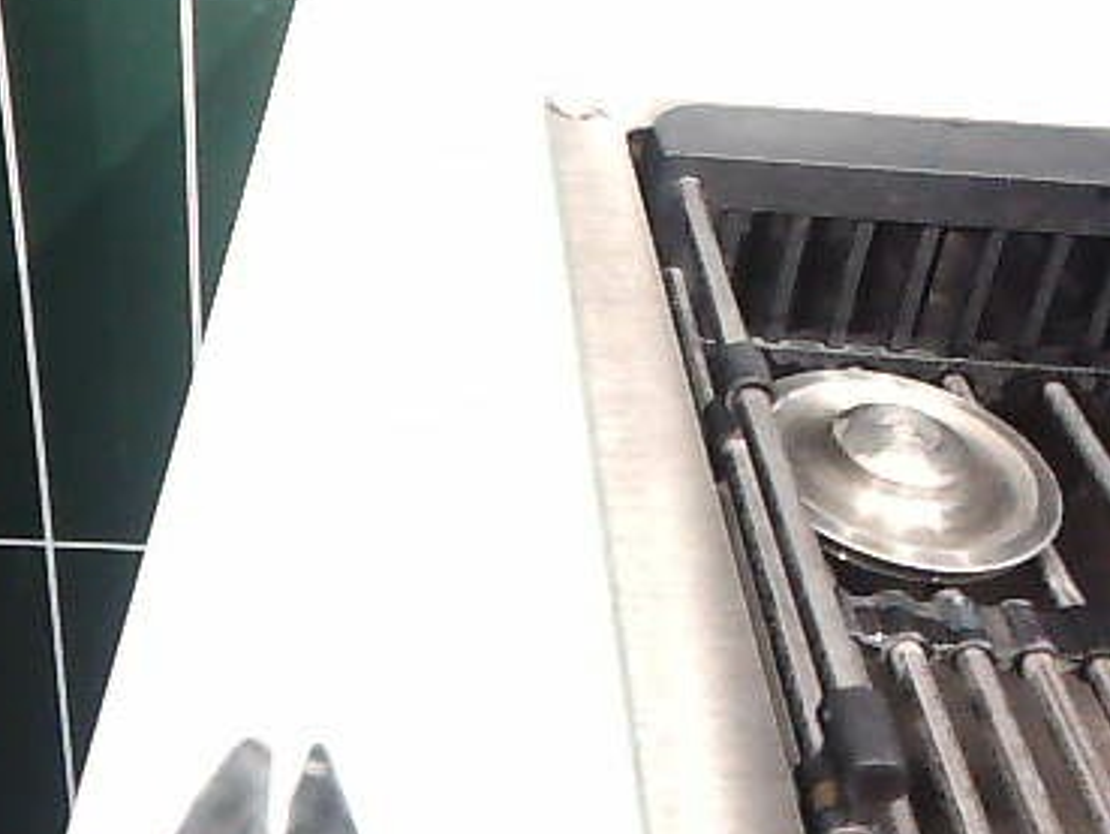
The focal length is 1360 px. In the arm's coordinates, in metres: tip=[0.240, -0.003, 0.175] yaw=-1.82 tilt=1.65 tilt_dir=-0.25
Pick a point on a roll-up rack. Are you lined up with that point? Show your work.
Roll-up rack: at (1024, 727)
Where the gripper would land if lowered straight down: below the image
Error right in the image: about 0.156 m
Error up in the image: about 0.178 m
Image right, in the arm's axes = (cos(yaw), sin(yaw)) = (cos(-1.82), sin(-1.82)) = (-0.247, -0.969)
Image up, in the arm's axes = (-sin(yaw), cos(yaw)) = (0.969, -0.247)
Move = error right * image right + error up * image up = 0.156 * (-0.247, -0.969) + 0.178 * (0.969, -0.247) = (0.134, -0.195) m
Target = tip + move = (0.240, -0.003) + (0.134, -0.195) = (0.374, -0.198) m
Distance to move = sqrt(0.134^2 + (-0.195)^2) = 0.237 m
Lined up (within 0.02 m)? 0.237 >= 0.02, so no
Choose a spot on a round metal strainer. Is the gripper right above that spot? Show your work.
Round metal strainer: at (909, 471)
Where the gripper would land if lowered straight down: below the image
Error right in the image: about 0.145 m
Error up in the image: about 0.242 m
Image right, in the arm's axes = (cos(yaw), sin(yaw)) = (cos(-1.82), sin(-1.82)) = (-0.247, -0.969)
Image up, in the arm's axes = (-sin(yaw), cos(yaw)) = (0.969, -0.247)
Move = error right * image right + error up * image up = 0.145 * (-0.247, -0.969) + 0.242 * (0.969, -0.247) = (0.199, -0.200) m
Target = tip + move = (0.240, -0.003) + (0.199, -0.200) = (0.439, -0.203) m
Distance to move = sqrt(0.199^2 + (-0.200)^2) = 0.282 m
Lined up (within 0.02 m)? 0.282 >= 0.02, so no
